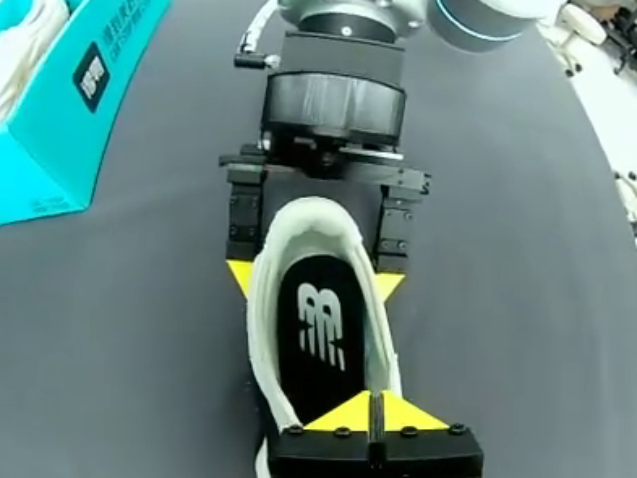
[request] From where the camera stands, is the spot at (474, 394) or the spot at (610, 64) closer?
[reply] spot at (474, 394)
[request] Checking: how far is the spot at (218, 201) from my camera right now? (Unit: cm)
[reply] 29.2
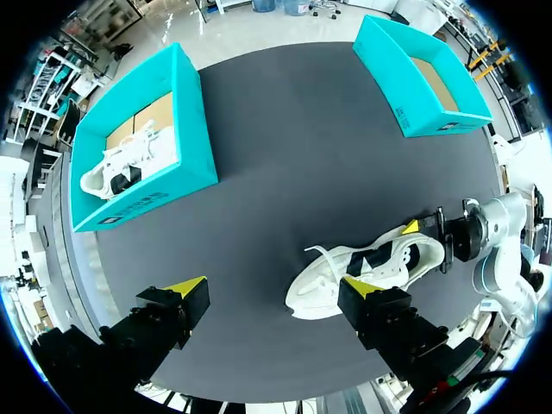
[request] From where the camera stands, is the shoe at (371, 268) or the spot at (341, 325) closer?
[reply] shoe at (371, 268)
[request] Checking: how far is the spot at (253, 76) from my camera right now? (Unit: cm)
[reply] 32.9
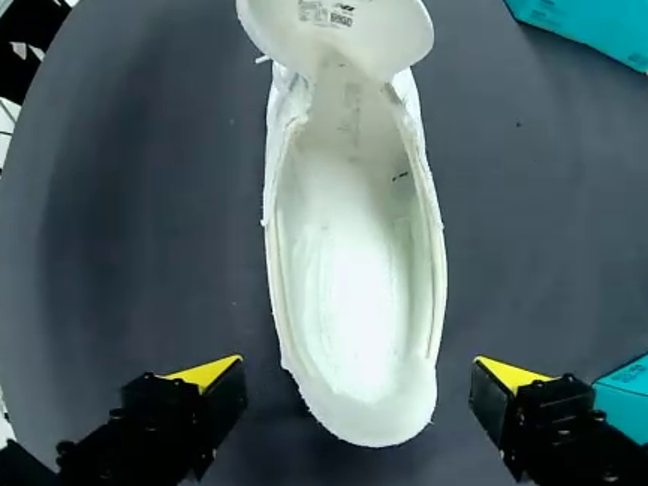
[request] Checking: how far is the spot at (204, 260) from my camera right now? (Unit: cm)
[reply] 21.4
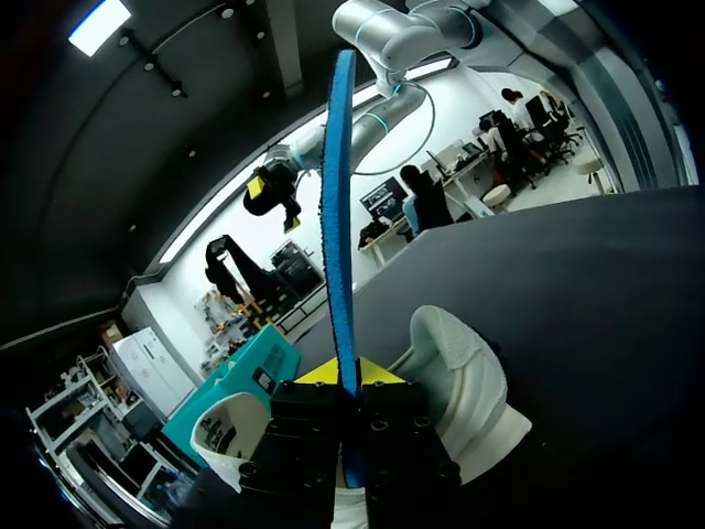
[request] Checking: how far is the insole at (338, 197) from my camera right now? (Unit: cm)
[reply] 7.2
